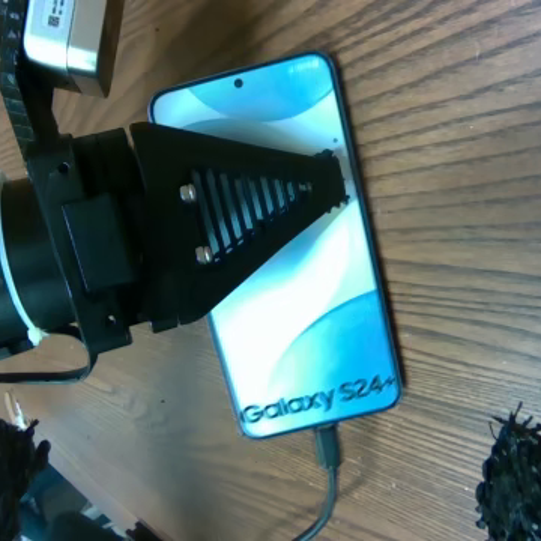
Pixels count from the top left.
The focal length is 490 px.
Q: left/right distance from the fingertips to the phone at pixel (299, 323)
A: right 1.5 cm
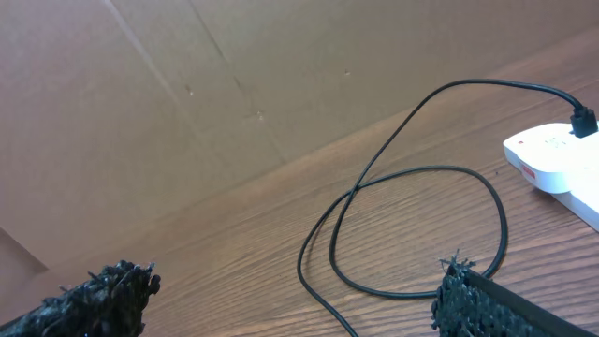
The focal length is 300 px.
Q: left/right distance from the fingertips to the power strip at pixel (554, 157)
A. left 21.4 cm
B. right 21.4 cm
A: B
